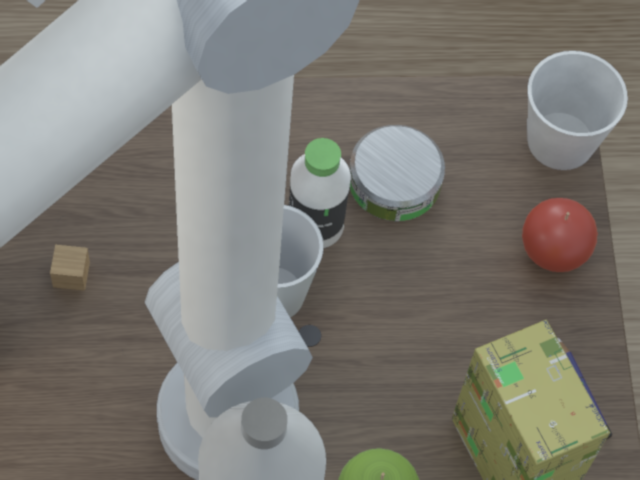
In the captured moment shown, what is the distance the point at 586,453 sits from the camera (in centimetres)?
127.1

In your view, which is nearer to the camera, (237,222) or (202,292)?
(237,222)

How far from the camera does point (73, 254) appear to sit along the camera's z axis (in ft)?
4.69

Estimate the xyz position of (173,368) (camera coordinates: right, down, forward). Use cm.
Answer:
(-12.2, 10.7, 138.1)

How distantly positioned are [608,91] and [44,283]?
532mm

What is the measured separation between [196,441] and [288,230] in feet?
0.65

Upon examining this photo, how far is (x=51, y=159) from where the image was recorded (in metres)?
0.80

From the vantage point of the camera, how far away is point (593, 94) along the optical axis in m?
1.51

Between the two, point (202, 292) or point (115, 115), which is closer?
point (115, 115)

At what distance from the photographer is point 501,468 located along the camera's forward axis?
132.1 cm

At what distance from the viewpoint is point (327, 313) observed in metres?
1.45

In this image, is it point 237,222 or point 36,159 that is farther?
point 237,222

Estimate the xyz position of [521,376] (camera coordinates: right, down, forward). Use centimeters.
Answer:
(15.4, 10.4, 126.3)

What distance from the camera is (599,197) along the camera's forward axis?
1513 mm

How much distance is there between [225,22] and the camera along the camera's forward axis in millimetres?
775

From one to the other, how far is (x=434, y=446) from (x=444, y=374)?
0.07 metres

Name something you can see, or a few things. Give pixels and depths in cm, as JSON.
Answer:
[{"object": "cube", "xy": [70, 267], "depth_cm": 142.3}, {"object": "cup", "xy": [572, 106], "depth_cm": 153.7}]

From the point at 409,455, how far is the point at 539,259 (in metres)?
0.21
